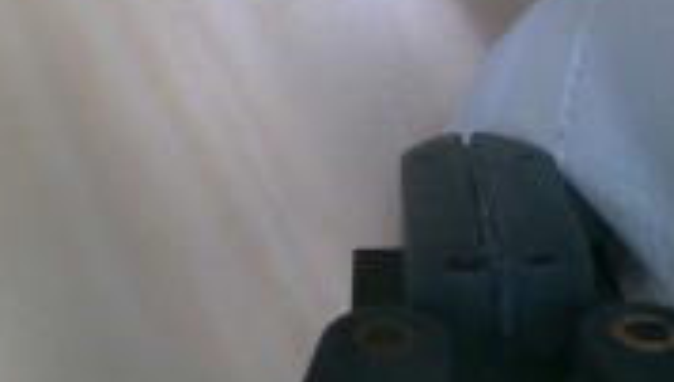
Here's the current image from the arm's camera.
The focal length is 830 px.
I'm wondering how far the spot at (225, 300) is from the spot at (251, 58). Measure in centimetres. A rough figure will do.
Close to 5 centimetres.
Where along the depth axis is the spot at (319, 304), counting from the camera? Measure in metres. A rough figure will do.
Its depth is about 0.18 metres.
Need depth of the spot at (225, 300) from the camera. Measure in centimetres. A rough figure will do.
18 centimetres.
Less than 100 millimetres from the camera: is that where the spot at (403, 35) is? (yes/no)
No.
